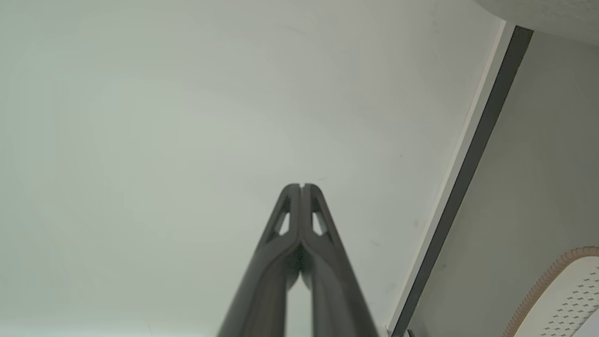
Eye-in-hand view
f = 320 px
What is the depth value of the spot at x=199, y=335? Round it.
Answer: About 41 inches from the camera.
Is the camera more than 40 inches away from the spot at x=224, y=58?
Answer: no
How much distance separates the camera from the spot at x=251, y=211? Round it.
Answer: Around 31 inches.
what depth is the spot at x=598, y=184 at
Round it.
Answer: Maybe 18 inches.
